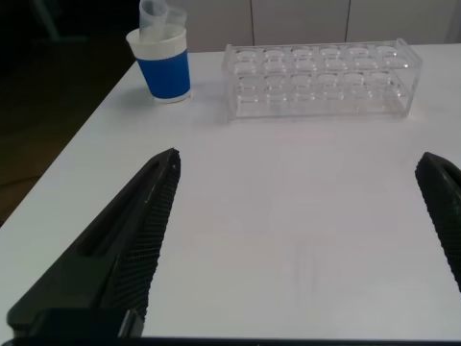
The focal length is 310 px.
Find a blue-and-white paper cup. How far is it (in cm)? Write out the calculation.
Pixel: (160, 56)
Edges: (140, 67), (188, 63)
Size in pixels = sqrt((188 - 140)^2 + (67 - 63)^2) = 48 px
Physical size ≈ 6.4 cm
Depth = focal length * physical size / size in pixels = 310 * 6.4 / 48 = 41.3 cm
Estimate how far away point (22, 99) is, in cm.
212.1
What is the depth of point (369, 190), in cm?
30.9
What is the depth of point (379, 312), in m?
0.222
